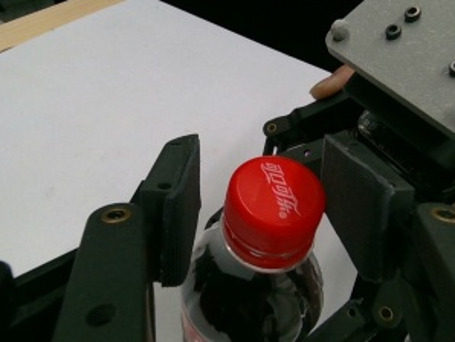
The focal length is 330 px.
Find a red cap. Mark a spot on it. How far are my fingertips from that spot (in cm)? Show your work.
Where the fingertips would meet: at (268, 164), depth ~ 11.2 cm
Red cap: at (275, 200), depth ~ 10.2 cm
Forward = object depth - fingertip depth = 10.2 - 11.2 = -1.0 cm
Right of the fingertips ~ 0.2 cm
Down from the fingertips ~ 1.1 cm
Straight-line distance = sqrt(forward**2 + right**2 + down**2) = sqrt((-1.0)**2 + 0.2**2 + 1.1**2) = 1.5 cm
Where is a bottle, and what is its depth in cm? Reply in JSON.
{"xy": [252, 295], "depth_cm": 12.0}
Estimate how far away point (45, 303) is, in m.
0.07
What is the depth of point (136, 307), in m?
0.05
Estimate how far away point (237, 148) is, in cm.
38.1
